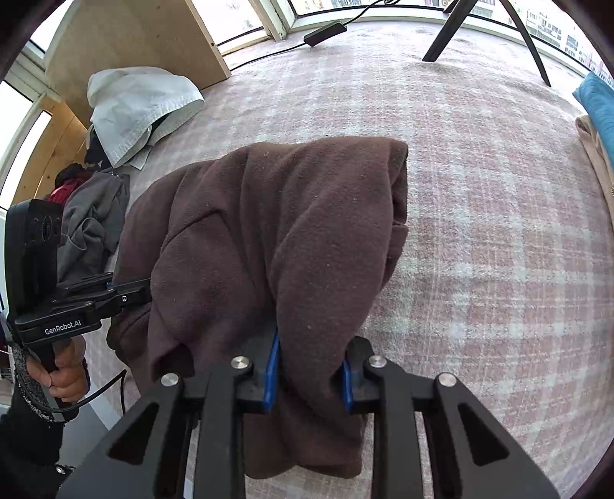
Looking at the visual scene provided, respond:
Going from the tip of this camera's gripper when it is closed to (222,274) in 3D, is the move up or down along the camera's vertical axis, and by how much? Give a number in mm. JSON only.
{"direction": "up", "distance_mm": 28}

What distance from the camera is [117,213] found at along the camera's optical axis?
260 millimetres

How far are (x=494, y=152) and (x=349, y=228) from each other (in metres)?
0.161

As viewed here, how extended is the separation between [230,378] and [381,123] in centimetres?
20.5

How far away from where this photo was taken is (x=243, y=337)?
110 millimetres

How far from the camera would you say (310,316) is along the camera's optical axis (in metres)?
0.085

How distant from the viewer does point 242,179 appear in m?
0.124

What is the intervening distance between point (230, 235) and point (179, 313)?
51mm

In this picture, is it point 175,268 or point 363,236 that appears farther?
point 175,268

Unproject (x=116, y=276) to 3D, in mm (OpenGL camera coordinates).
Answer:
(-165, -17, -155)

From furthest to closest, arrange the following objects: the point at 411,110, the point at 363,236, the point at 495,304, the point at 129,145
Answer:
the point at 129,145 > the point at 411,110 > the point at 495,304 > the point at 363,236

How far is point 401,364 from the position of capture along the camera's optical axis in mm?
124

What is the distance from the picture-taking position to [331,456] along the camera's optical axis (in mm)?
83

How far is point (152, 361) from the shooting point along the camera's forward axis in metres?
0.111

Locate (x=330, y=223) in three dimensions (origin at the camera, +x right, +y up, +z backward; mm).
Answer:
(9, 12, -88)

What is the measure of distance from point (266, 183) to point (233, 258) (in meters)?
0.042

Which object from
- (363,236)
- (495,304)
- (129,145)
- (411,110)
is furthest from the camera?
(129,145)

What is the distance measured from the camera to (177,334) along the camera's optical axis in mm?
109

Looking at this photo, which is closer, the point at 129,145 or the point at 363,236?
the point at 363,236

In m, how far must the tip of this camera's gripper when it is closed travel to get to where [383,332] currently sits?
0.046

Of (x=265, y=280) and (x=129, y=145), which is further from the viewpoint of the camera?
(x=129, y=145)

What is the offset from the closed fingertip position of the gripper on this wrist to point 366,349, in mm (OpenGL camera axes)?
(23, -1, 41)

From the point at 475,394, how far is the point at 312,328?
0.120 metres

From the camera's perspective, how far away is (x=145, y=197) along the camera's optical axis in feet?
0.529

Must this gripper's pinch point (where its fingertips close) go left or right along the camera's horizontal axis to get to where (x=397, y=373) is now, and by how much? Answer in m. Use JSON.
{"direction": "right", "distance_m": 0.030}

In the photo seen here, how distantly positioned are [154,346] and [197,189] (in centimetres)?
10.0

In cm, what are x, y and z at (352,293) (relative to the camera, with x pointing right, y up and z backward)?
(1.6, -1.3, -8.3)
